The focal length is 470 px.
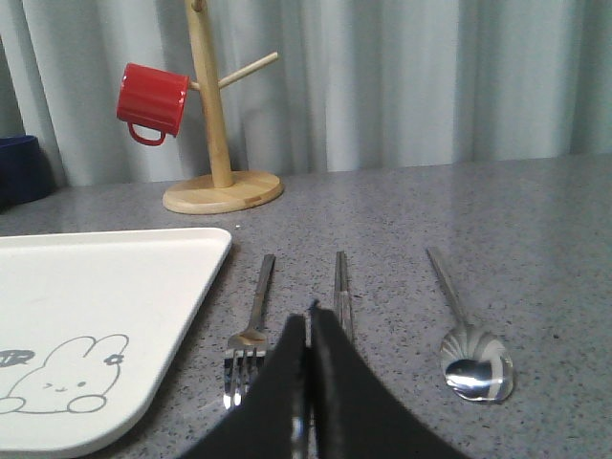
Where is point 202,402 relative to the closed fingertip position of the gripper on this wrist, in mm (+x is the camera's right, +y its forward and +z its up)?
(-57, 136, -66)

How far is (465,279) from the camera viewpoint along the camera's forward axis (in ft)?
1.163

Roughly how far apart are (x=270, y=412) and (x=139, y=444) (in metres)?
0.189

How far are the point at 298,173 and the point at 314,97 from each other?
0.359 feet

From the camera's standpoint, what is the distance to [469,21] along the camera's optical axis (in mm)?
606

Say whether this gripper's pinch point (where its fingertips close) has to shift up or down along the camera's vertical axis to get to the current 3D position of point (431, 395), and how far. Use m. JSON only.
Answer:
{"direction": "down", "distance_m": 0.059}

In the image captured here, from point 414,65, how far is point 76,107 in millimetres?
471

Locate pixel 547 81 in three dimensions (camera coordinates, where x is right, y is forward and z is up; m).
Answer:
(0.321, 0.624, 0.180)

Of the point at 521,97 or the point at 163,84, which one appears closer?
the point at 163,84

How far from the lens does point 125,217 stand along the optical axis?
54.4 centimetres

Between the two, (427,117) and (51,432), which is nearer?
(51,432)

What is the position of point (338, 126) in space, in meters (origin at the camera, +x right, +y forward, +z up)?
(0.049, 0.653, 0.127)

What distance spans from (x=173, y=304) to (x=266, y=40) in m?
0.404

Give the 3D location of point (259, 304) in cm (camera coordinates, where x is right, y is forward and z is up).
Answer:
(-3.1, 33.8, -6.2)

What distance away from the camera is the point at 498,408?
0.233 metres

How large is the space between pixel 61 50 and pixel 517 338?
0.650 m

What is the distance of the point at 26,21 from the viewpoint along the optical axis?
0.634m

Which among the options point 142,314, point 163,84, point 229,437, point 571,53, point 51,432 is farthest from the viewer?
point 571,53

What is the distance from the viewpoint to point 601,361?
0.258 m

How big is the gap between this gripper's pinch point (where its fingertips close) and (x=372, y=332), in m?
0.192

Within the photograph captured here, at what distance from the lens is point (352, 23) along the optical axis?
1.972ft

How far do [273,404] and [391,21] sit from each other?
2.034ft

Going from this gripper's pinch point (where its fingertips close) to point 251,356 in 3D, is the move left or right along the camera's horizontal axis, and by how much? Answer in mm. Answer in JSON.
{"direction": "left", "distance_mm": 32}

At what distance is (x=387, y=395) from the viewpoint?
77mm

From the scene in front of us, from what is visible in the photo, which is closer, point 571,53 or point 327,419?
point 327,419

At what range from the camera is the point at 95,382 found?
0.271 m

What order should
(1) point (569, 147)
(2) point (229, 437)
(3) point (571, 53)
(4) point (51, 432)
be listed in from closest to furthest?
(2) point (229, 437)
(4) point (51, 432)
(3) point (571, 53)
(1) point (569, 147)
